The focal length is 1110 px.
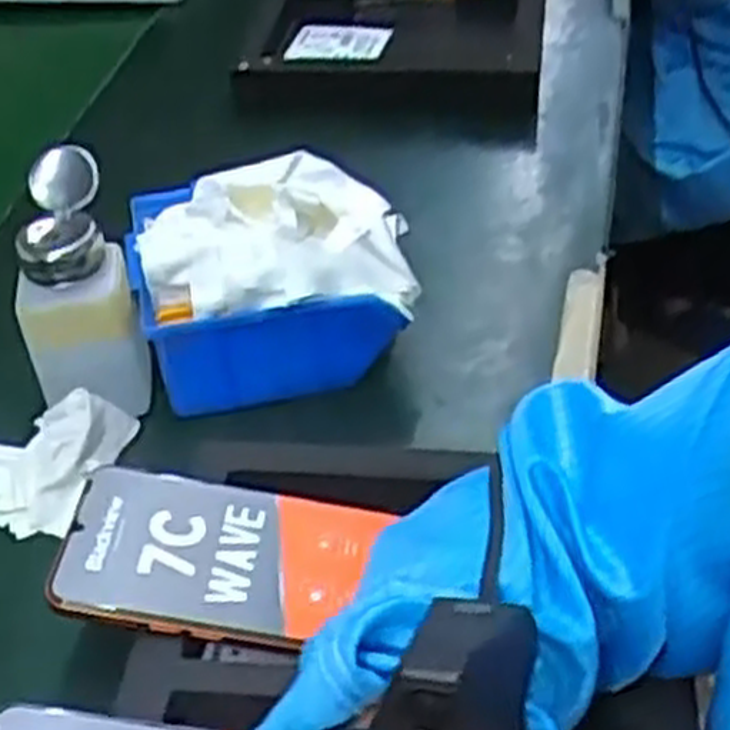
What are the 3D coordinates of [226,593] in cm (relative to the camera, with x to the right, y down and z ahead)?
(-5.5, 9.2, 44.2)

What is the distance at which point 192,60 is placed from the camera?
914mm

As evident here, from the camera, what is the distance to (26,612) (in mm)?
492

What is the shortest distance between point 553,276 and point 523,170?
0.098m

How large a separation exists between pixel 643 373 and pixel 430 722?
1.169m

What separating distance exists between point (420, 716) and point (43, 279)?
1.092 ft

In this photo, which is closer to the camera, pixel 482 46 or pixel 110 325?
pixel 110 325

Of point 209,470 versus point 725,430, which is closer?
point 725,430

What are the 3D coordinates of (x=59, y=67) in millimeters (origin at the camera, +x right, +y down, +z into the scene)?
(-287, -278, 1056)

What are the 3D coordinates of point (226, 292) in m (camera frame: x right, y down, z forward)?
(-0.065, -0.034, 0.522)

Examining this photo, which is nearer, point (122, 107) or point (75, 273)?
point (75, 273)

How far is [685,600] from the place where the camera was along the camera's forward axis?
348 millimetres

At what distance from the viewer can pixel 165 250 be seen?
52.9 centimetres

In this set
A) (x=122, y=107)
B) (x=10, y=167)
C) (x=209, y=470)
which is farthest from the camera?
(x=10, y=167)

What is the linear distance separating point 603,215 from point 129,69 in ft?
1.319

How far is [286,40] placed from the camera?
79.3 cm

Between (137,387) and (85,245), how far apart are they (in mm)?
78

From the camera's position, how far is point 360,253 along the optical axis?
21.74 inches

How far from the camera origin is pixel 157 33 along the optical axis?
2.795ft

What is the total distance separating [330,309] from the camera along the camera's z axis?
1.746ft

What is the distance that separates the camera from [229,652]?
0.433 metres

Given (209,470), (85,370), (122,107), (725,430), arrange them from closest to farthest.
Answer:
(725,430)
(209,470)
(85,370)
(122,107)

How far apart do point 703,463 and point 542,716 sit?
0.090 meters
